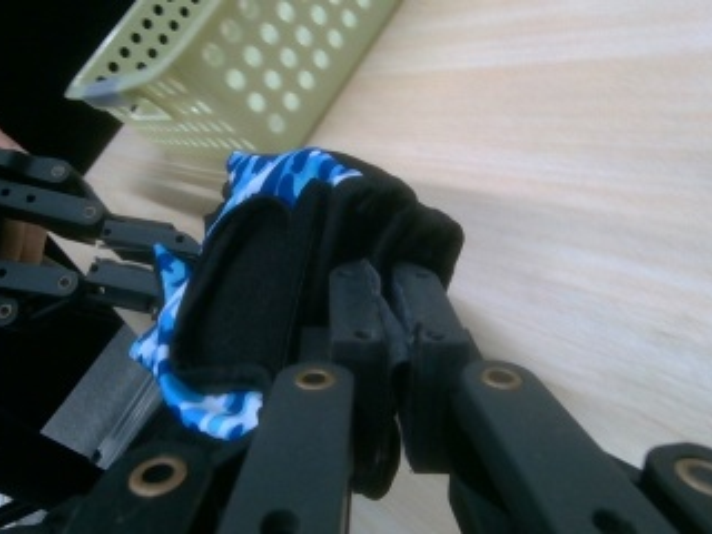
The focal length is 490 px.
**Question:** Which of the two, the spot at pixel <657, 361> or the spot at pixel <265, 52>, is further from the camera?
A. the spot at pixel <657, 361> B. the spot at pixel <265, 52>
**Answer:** B.

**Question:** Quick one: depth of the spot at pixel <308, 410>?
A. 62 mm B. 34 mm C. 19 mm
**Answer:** A.

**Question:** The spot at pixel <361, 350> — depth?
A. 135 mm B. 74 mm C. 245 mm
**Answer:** B.

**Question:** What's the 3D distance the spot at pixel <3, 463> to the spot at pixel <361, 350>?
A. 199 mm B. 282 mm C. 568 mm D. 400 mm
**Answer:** C.

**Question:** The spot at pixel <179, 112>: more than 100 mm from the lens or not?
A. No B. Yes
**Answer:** B.

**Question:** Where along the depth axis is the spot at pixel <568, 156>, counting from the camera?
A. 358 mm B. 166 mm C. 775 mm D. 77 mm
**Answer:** B.

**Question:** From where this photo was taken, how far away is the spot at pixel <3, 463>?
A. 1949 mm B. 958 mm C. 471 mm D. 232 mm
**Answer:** C.

